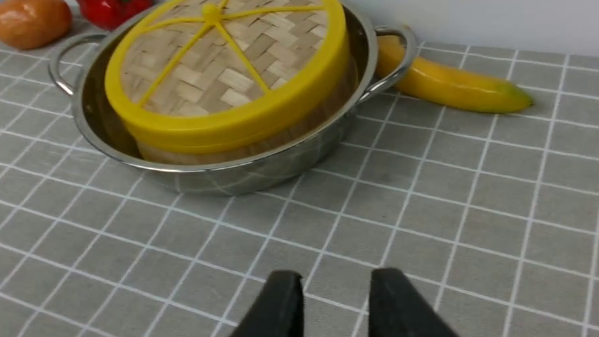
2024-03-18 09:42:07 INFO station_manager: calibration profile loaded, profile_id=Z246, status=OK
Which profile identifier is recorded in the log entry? Z246
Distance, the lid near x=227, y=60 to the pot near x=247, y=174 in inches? roughly 4.0 inches
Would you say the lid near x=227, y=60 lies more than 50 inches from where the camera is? nope
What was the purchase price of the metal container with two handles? The purchase price cannot be determined from the photo.
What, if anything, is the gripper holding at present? Nothing; it appears empty.
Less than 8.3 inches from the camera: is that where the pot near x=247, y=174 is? nope
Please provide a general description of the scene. A round woven item with a yellow rim sits in a silver metal container with two handles on a grey tiled surface. A yellow, elongated object with a greenish tip lies behind it to the right, and red and orange objects are partly visible at the upper left. Two dark gripper fingertips appear at the bottom edge.
